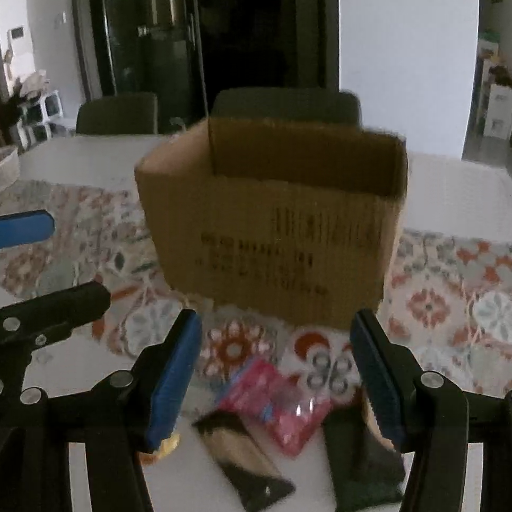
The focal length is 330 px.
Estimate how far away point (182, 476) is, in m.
0.19
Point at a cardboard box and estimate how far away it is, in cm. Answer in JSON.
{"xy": [272, 217], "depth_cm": 24.4}
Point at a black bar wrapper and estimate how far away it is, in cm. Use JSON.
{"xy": [254, 476], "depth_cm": 18.4}
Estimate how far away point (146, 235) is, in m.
0.45
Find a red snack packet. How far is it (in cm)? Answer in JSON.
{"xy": [258, 392], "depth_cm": 23.1}
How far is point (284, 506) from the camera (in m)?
0.17
